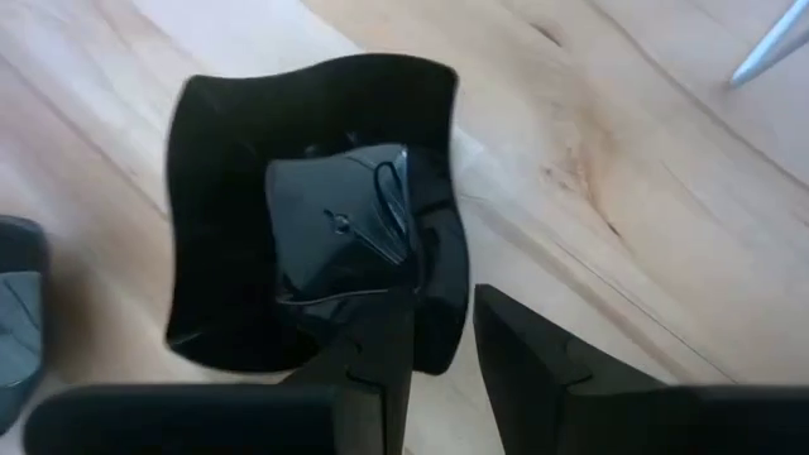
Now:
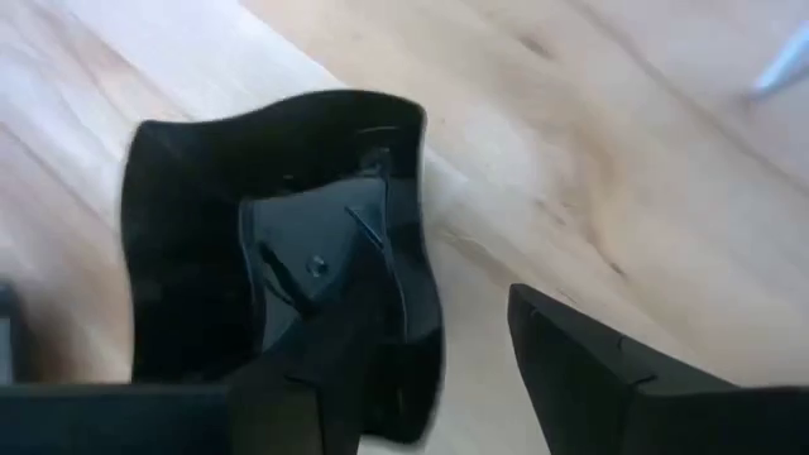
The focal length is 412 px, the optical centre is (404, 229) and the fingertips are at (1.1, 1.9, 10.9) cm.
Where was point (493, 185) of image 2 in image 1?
[506, 152]
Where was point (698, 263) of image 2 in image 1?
[686, 226]
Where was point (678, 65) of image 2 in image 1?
[671, 54]
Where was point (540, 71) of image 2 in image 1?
[550, 54]
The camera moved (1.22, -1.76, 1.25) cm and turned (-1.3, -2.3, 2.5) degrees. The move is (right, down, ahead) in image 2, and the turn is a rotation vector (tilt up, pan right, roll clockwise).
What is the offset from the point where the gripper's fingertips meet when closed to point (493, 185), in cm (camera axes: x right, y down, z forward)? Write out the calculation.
Same point in image 1: (506, 152)
Lens distortion: small
Without the rotation = (506, 152) rotated by (1.3, 2.3, -2.5) degrees = (521, 137)
Disparity in y = 137 − 185 = -48 px
Pixels from centre = 137 − 229 = -92 px
Depth = (focal length × move down − pixels from centre × move ahead) ÷ disparity = (412 × (-1.76) − (-92) × 1.25) ÷ (-48) = (-725.12 − (-115)) ÷ (-48) = -610.12 ÷ (-48) = 12.7 cm
Right of the camera = (x − centre x) × depth ÷ focal length = (493 − 404) × 12.7 ÷ 412 = 2.7 cm
Down from the camera = (y − centre y) × depth ÷ focal length = (185 − 229) × 12.7 ÷ 412 = -1.4 cm
From the fingertips = (right, down, depth) − fingertips = (2.7, -1.4, 12.7) − (1.1, 1.9, 10.9) = (1.6, -3.3, 1.8) cm
Between the fingers? no
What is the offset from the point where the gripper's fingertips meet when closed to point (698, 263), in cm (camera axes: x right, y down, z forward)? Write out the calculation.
Same point in image 1: (686, 226)
Lens distortion: small
Without the rotation = (686, 226) rotated by (1.3, 2.3, -2.5) degrees = (711, 203)
Disparity in y = 203 − 263 = -60 px
Pixels from centre = 203 − 229 = -26 px
Depth = (focal length × move down − pixels from centre × move ahead) ÷ disparity = (412 × (-1.76) − (-26) × 1.25) ÷ (-60) = (-725.12 − (-32.5)) ÷ (-60) = -692.62 ÷ (-60) = 11.5 cm
Right of the camera = (x − centre x) × depth ÷ focal length = (698 − 404) × 11.5 ÷ 412 = 8.2 cm
Down from the camera = (y − centre y) × depth ÷ focal length = (263 − 229) × 11.5 ÷ 412 = 0.9 cm
From the fingertips = (right, down, depth) − fingertips = (8.2, 0.9, 11.5) − (1.1, 1.9, 10.9) = (7.1, -1.0, 0.6) cm
Between the fingers? no
